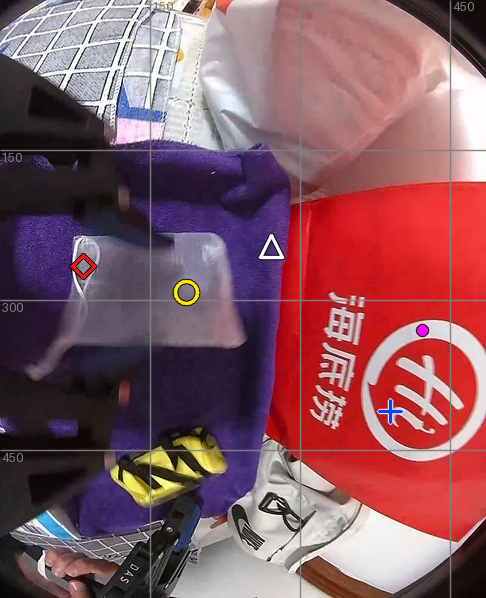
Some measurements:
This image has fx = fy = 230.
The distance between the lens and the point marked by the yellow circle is 16 cm.
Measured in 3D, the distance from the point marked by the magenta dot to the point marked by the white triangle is 11 cm.
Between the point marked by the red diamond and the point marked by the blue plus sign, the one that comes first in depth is the point marked by the blue plus sign.
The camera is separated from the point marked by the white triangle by 16 cm.
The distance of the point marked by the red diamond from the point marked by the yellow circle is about 7 cm.
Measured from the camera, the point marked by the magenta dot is 8 cm away.
